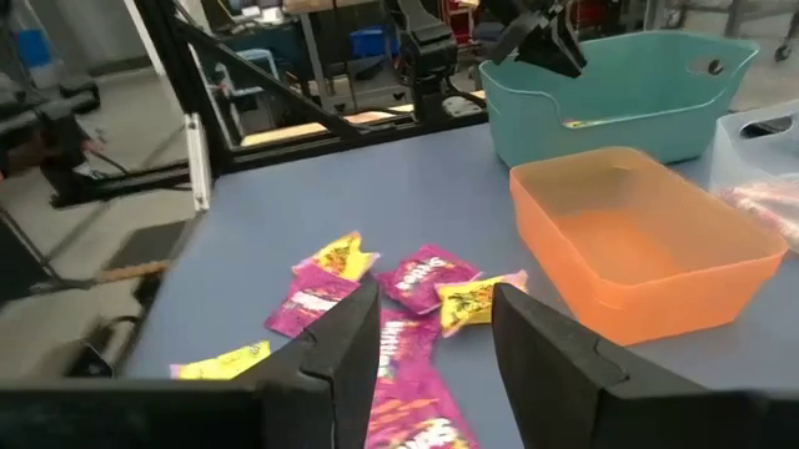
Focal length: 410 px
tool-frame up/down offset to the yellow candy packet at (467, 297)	0.111 m down
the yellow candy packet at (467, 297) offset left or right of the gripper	0.041 m right
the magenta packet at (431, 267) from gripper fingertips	0.275 m
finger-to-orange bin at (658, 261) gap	0.324 m
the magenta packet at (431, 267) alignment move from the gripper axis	0.016 m right; 0.115 m down
